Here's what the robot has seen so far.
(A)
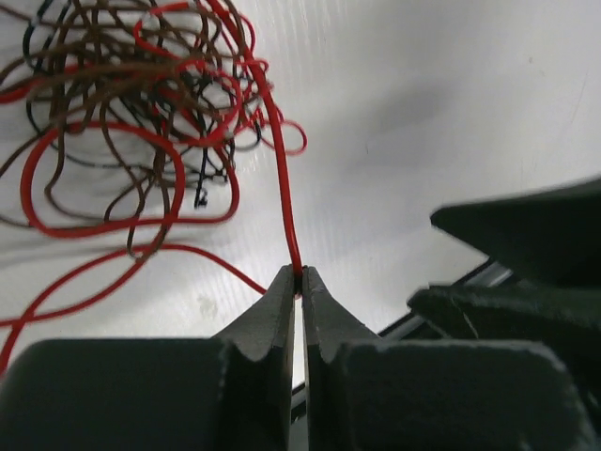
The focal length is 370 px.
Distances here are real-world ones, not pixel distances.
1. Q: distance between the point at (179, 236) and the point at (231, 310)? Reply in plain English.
The distance from the point at (179, 236) to the point at (231, 310) is 6.2 cm.
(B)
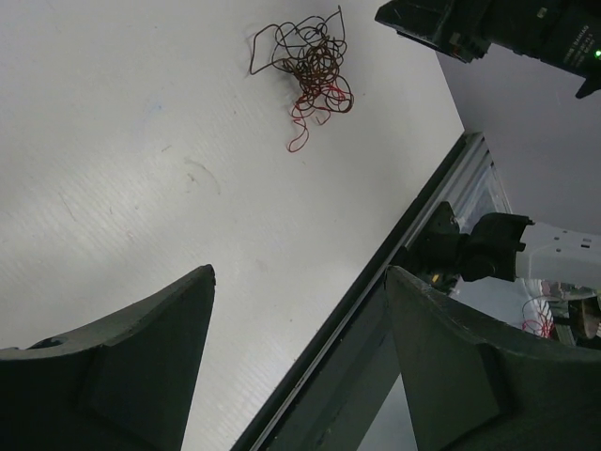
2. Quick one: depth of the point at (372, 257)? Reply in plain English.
The point at (372, 257) sits 51.6 cm from the camera.
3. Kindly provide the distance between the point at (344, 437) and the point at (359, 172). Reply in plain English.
The point at (344, 437) and the point at (359, 172) are 34.4 cm apart.
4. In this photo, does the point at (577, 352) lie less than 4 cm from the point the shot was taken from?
No.
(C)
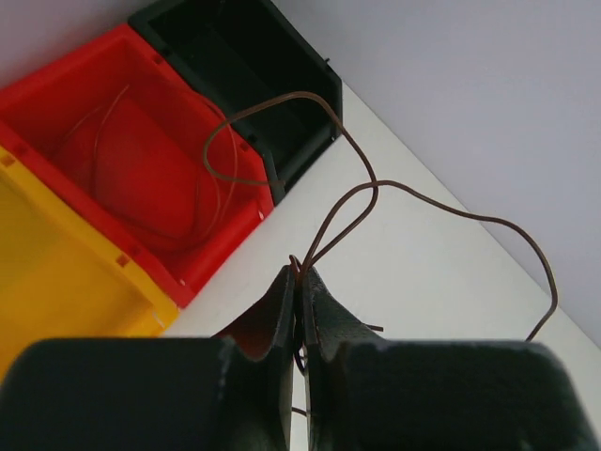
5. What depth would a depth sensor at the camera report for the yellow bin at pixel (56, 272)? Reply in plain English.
The picture puts the yellow bin at pixel (56, 272) at a depth of 28.1 cm.
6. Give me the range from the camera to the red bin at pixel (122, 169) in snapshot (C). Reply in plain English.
The distance between the camera and the red bin at pixel (122, 169) in snapshot (C) comes out to 31.0 cm.
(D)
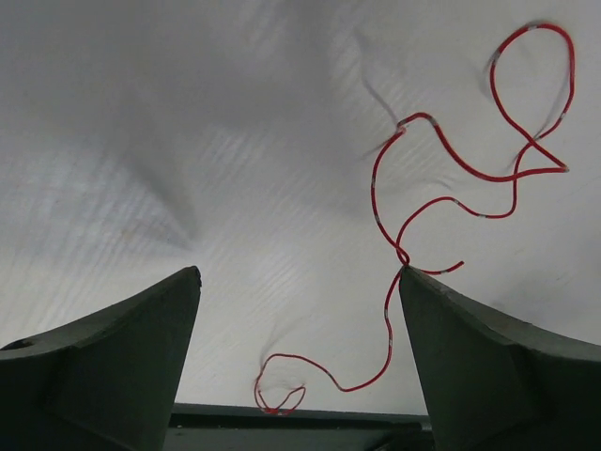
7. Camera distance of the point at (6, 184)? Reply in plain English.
The camera sees the point at (6, 184) at a depth of 11.2 cm.
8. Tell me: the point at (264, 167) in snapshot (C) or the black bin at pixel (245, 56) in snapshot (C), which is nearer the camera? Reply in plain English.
Comparing the point at (264, 167) in snapshot (C) and the black bin at pixel (245, 56) in snapshot (C), the smaller distance from the camera belongs to the point at (264, 167) in snapshot (C).
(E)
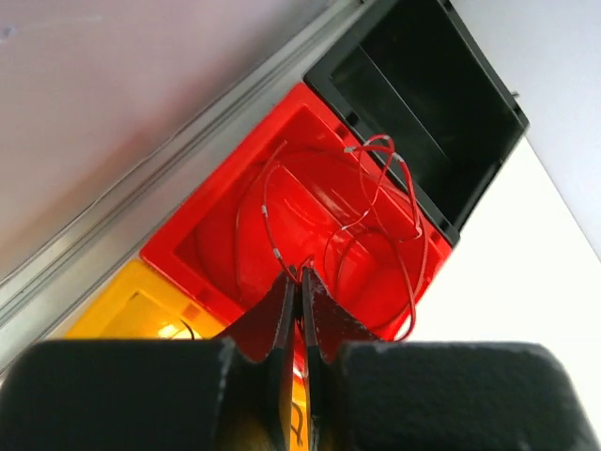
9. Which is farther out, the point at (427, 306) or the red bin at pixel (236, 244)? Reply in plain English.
Comparing the red bin at pixel (236, 244) and the point at (427, 306), the more distant object is the point at (427, 306).
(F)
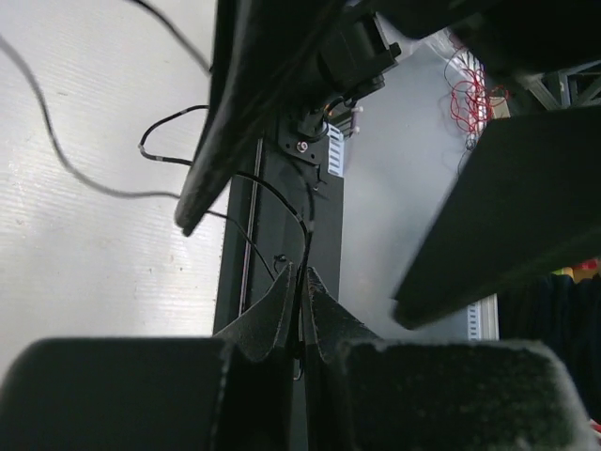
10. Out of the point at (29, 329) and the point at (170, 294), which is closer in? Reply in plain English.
In the comparison between the point at (29, 329) and the point at (170, 294), the closer to the camera is the point at (29, 329).
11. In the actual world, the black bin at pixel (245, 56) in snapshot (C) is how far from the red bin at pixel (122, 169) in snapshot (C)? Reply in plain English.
The segment joining the black bin at pixel (245, 56) in snapshot (C) and the red bin at pixel (122, 169) in snapshot (C) has a length of 15.8 cm.
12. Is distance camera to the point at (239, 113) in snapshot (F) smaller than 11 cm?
Yes.
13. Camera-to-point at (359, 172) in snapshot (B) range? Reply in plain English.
As far as I can tell, the point at (359, 172) in snapshot (B) is 49.9 cm from the camera.
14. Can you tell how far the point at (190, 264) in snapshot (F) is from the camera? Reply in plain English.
Measured from the camera, the point at (190, 264) in snapshot (F) is 36.3 cm away.
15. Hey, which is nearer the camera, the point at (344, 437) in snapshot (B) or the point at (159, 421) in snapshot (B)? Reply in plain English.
In the depth comparison of the point at (344, 437) in snapshot (B) and the point at (159, 421) in snapshot (B), the closer one is the point at (159, 421) in snapshot (B).
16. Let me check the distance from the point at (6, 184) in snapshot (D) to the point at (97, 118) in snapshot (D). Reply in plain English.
Measured point to point, the point at (6, 184) in snapshot (D) and the point at (97, 118) in snapshot (D) are 3.8 cm apart.
